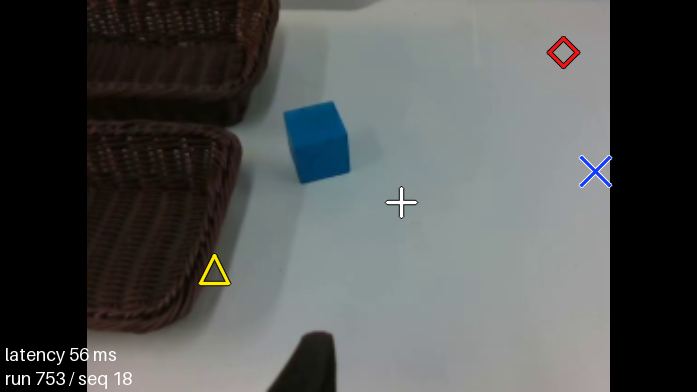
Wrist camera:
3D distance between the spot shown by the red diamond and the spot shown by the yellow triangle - 45.1 centimetres.
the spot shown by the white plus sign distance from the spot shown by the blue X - 18.2 centimetres.
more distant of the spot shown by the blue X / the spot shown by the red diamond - The spot shown by the red diamond.
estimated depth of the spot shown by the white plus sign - 50.4 centimetres.
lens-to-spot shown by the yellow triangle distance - 46.6 centimetres.
